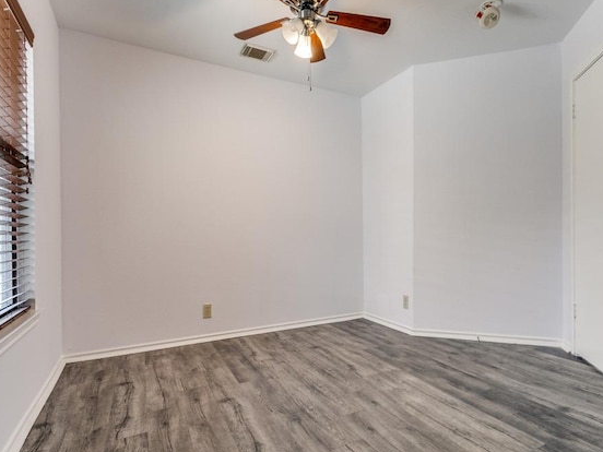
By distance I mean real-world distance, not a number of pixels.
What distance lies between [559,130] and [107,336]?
419 cm

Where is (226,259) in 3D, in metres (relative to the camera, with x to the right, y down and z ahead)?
(-0.71, 0.33, 3.20)

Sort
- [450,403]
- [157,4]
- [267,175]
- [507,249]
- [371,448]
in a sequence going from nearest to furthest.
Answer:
[371,448]
[450,403]
[157,4]
[507,249]
[267,175]

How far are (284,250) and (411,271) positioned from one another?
4.32ft

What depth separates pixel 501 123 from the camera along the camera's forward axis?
2.91 m

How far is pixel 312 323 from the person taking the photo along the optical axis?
355 cm

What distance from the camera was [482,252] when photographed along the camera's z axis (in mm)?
2940

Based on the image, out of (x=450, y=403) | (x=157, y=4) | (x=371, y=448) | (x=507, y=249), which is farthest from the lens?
(x=507, y=249)

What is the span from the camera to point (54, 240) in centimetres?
246

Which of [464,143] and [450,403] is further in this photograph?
[464,143]

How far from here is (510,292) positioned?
2849mm

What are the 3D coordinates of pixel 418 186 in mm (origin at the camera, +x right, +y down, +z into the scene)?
(1156, -387, 3158)

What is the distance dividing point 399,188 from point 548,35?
1.72 m

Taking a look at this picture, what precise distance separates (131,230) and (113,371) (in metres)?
1.12

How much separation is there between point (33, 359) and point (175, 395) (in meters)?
0.79

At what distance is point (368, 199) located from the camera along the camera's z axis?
12.6 feet

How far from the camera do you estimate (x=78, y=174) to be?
274 cm

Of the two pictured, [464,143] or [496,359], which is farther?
[464,143]

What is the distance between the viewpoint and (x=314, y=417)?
1743 mm

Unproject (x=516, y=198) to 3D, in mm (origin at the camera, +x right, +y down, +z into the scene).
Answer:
(1933, -248, 2847)

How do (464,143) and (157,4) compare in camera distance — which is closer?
(157,4)

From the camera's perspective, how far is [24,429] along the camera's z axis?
1644 mm

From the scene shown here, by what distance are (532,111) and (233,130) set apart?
9.01ft
